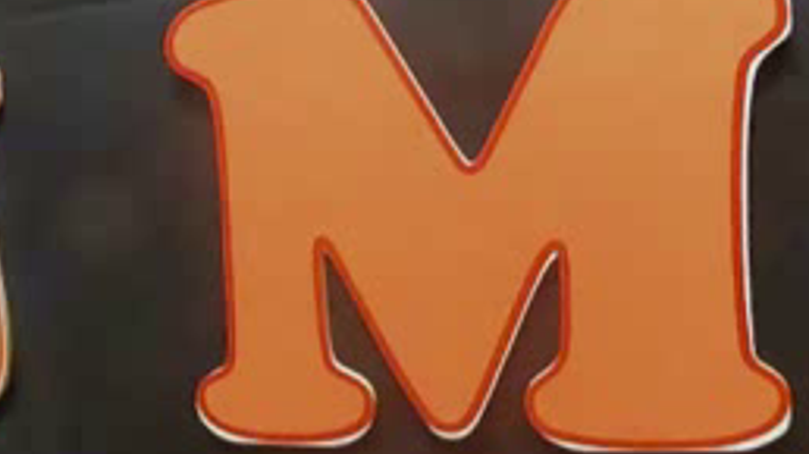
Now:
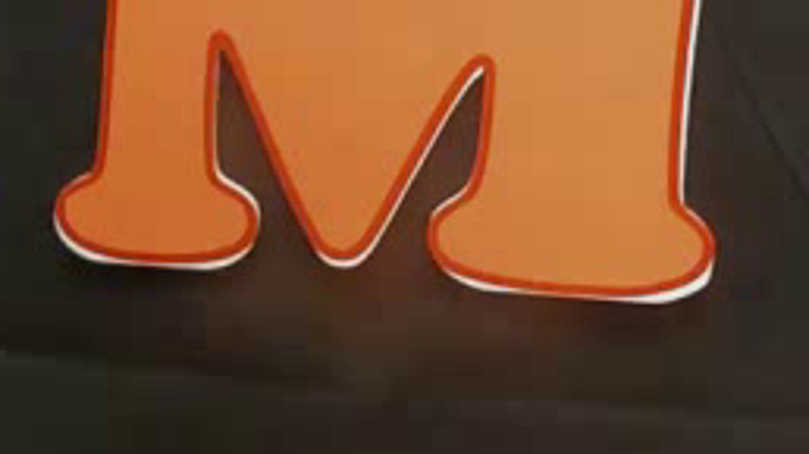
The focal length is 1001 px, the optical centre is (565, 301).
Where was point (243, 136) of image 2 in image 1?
[352, 328]
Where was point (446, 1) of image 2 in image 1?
[516, 194]
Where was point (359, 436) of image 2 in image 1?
out of view
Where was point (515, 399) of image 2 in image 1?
out of view
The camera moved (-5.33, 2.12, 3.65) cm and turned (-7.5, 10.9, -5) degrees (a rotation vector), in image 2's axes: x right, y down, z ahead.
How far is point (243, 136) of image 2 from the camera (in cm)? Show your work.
In image 1: (352, 328)
Lens distortion: too large to triangulate
Estimated depth: about 46.1 cm
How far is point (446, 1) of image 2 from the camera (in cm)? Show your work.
In image 1: (516, 194)
Lens distortion: too large to triangulate
Estimated depth: about 43.3 cm
